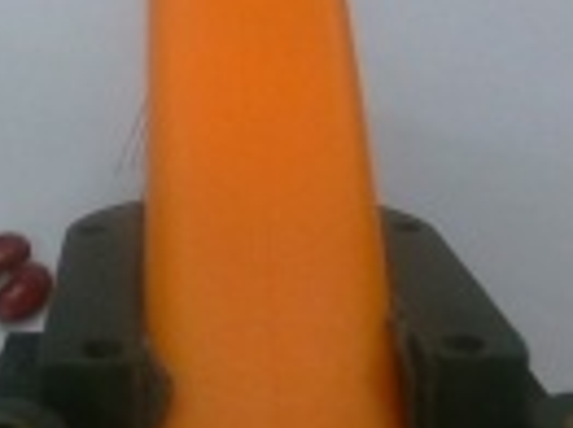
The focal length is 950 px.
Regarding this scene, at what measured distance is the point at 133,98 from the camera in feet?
0.717

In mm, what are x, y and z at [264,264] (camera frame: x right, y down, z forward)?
(-2, 4, 77)

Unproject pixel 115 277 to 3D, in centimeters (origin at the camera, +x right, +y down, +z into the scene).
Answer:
(-1.6, 0.6, 8.7)

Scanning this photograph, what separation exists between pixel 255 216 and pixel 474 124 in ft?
0.500

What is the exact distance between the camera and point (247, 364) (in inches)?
3.01

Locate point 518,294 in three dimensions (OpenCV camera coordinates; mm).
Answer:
(45, 16, 196)

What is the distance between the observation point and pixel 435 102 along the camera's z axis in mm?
225

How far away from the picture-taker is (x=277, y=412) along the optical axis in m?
0.076

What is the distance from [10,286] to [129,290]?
106 mm

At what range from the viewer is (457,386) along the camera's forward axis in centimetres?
7.6

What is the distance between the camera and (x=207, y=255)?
0.077m

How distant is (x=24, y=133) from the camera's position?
20.9cm

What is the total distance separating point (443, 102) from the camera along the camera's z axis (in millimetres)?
225

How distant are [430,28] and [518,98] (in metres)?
0.028

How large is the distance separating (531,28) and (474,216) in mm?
61

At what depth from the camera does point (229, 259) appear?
7.7 cm

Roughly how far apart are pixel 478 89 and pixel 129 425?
0.170m
